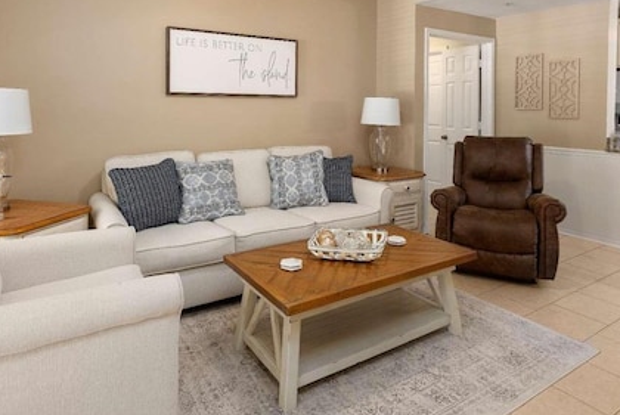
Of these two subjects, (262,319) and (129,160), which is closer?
(262,319)

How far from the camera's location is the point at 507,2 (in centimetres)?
409

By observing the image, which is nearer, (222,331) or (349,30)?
(222,331)

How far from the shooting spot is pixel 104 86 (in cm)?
321

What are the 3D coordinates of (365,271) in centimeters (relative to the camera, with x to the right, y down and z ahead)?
(26, 30, 217)

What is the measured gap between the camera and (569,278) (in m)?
3.41

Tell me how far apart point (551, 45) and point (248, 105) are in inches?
125

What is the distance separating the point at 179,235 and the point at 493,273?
7.21 feet

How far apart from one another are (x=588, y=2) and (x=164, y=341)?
470cm

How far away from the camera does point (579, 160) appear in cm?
435

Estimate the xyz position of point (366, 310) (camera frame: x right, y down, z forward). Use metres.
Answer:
(0.32, 0.58, 2.61)

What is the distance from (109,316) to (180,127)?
235cm

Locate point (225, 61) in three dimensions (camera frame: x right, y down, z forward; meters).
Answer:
(-0.70, -1.21, 3.63)

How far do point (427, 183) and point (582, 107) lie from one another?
1.70 meters

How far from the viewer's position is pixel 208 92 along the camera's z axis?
11.9ft

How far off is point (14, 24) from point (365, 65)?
3.01 metres

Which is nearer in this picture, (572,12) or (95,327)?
(95,327)

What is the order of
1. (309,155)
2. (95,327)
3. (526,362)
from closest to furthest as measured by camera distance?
(95,327)
(526,362)
(309,155)

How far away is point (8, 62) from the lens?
113 inches

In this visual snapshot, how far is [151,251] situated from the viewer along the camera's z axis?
8.46 ft

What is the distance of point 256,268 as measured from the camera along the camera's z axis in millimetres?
2200

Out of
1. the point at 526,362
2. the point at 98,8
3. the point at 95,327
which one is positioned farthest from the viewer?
the point at 98,8

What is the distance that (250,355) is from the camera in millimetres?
2371
